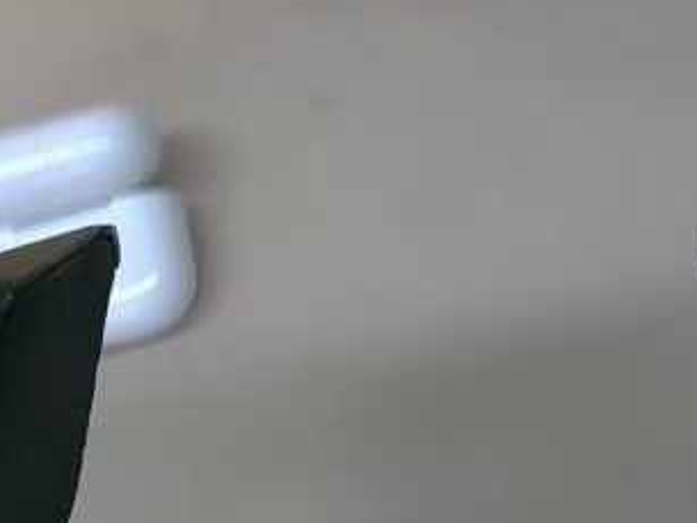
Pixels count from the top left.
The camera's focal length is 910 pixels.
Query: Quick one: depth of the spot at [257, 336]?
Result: Estimated at 19.4 cm.
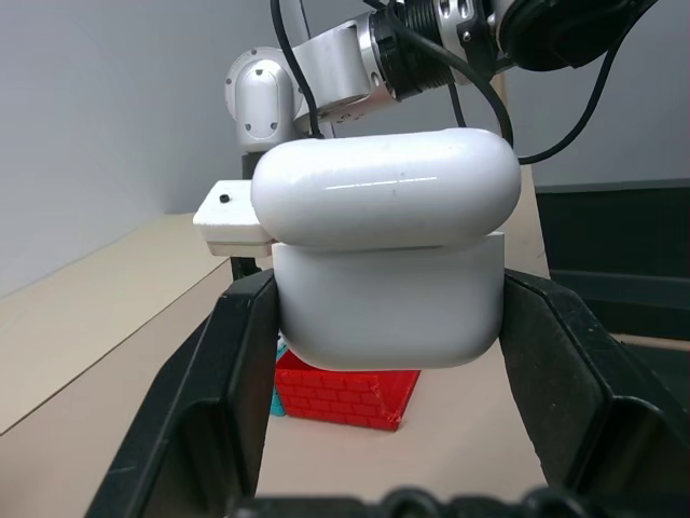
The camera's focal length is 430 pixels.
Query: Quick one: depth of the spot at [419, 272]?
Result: Estimated at 8.7 cm.
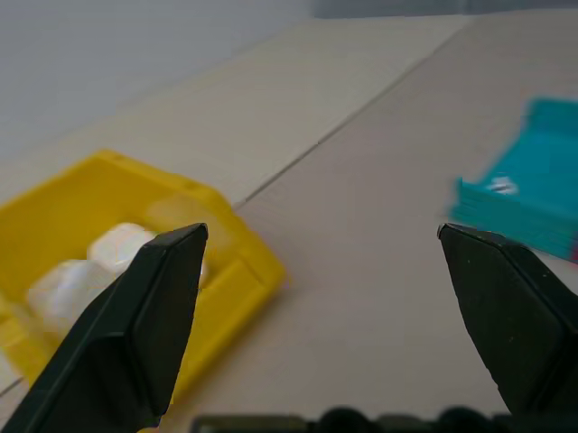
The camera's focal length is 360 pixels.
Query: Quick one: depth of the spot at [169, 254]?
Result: Estimated at 7.4 cm.
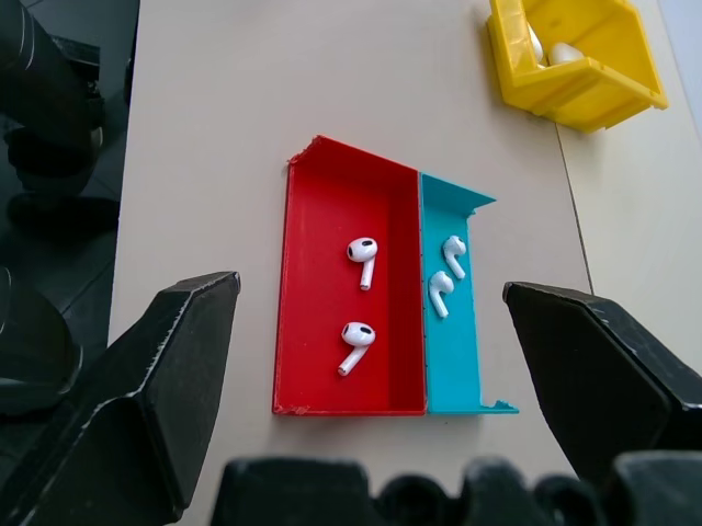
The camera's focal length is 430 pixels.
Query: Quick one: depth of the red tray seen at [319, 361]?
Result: Estimated at 23.3 cm.
